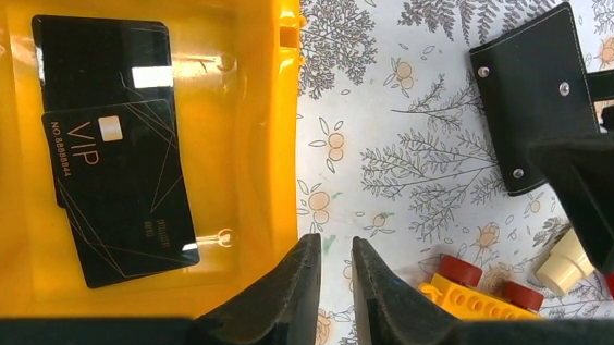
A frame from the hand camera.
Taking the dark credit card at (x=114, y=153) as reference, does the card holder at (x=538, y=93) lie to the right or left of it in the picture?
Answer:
Right
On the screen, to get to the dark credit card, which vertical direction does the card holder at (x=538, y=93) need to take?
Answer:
Down
